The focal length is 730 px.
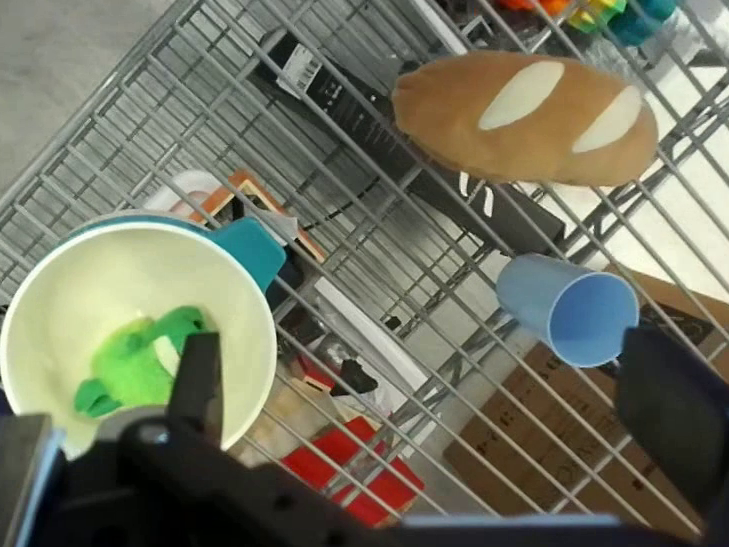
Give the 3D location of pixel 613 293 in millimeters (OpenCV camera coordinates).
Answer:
(122, 10, 377)

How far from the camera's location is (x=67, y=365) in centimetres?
34.8

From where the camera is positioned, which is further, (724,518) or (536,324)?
(536,324)

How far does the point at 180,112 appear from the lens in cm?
96.0

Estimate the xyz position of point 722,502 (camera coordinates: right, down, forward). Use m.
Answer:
(0.044, 0.028, 0.095)

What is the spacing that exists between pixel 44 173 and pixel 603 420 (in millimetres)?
916

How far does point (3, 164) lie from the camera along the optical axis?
975 millimetres

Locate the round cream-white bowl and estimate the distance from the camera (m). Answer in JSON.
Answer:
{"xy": [67, 295], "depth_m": 0.334}

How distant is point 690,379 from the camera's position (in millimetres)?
140

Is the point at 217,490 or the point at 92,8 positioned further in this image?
the point at 92,8

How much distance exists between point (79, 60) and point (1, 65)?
0.331 feet

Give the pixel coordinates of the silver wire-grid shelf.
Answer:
(82, 140)

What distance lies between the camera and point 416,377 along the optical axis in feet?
2.945

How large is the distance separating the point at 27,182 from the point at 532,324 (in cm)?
26.5

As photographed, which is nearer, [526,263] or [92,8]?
[526,263]

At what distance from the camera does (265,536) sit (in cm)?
8.3

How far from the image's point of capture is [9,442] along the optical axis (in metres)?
0.101

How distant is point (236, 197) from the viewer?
2.391 feet

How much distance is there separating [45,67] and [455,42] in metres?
0.545
